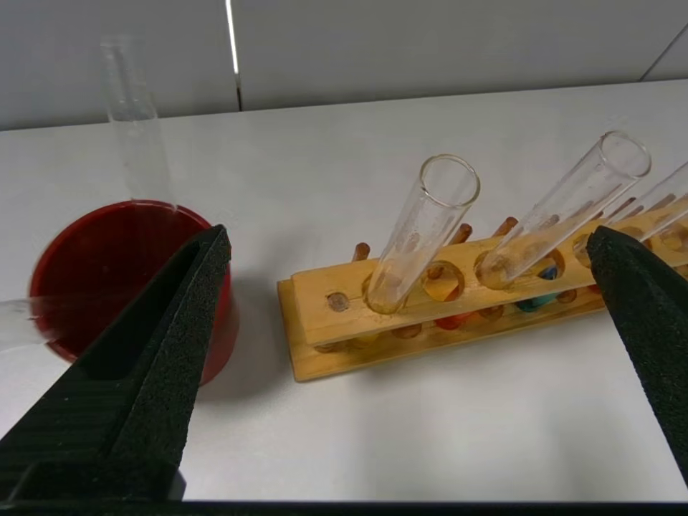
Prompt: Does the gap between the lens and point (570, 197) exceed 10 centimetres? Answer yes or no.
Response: yes

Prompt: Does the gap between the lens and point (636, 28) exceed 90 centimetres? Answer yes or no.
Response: no

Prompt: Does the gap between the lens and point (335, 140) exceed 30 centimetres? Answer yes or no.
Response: yes

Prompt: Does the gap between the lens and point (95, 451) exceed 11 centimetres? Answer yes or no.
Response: no

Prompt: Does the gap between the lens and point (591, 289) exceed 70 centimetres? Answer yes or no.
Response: no

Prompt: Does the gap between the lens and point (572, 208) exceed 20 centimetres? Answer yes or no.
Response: no

